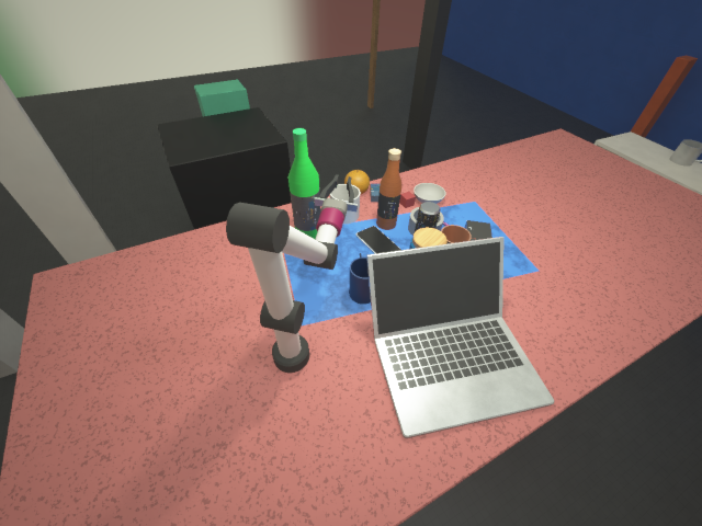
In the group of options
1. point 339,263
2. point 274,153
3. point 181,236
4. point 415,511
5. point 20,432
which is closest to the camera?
point 415,511

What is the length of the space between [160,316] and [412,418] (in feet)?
1.92

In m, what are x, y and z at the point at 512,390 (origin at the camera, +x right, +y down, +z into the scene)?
(0.310, 0.245, 0.649)

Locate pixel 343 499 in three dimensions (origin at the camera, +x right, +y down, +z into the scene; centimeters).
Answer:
(-1.1, 37.2, 53.3)

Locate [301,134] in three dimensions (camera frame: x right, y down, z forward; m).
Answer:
(-0.111, -0.286, 0.751)

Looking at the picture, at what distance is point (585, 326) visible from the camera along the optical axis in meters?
0.77

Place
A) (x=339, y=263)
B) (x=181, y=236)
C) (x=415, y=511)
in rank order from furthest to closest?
(x=181, y=236), (x=339, y=263), (x=415, y=511)

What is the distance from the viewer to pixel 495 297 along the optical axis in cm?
75.4

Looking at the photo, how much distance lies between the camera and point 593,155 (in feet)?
4.39

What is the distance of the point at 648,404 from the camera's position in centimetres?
146.7

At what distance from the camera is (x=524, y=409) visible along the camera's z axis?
2.052ft

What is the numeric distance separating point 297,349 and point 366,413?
0.577ft

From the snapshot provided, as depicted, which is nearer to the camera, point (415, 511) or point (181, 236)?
point (415, 511)

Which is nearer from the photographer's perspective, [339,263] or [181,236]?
[339,263]

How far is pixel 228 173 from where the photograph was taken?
1756mm

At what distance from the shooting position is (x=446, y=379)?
26.03 inches

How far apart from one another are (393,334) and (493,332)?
0.719ft

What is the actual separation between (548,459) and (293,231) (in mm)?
1423

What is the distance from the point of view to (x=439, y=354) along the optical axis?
0.70m

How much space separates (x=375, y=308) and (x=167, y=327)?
461 mm

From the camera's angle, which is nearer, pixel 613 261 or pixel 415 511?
pixel 415 511

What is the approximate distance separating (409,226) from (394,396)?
501 mm

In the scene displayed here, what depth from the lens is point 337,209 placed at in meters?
0.78
